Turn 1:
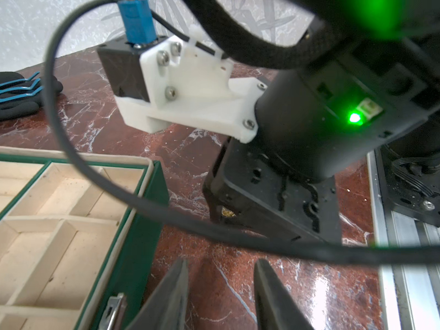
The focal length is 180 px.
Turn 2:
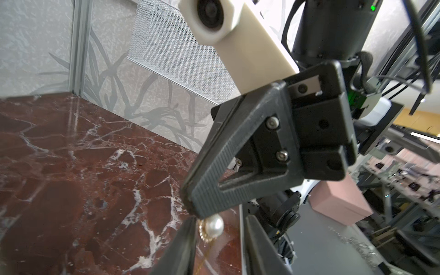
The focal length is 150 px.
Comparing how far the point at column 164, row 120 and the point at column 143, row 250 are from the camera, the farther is the point at column 164, row 120.
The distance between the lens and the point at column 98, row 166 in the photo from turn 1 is 16.4 centimetres.
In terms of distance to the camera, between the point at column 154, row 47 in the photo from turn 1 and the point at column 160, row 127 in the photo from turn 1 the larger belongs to the point at column 160, row 127 in the photo from turn 1.
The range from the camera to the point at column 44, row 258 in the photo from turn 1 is 11.6 centimetres.
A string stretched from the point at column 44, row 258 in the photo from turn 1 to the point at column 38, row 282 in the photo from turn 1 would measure 1.2 centimetres.
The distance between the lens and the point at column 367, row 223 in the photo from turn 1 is 20.0 centimetres.
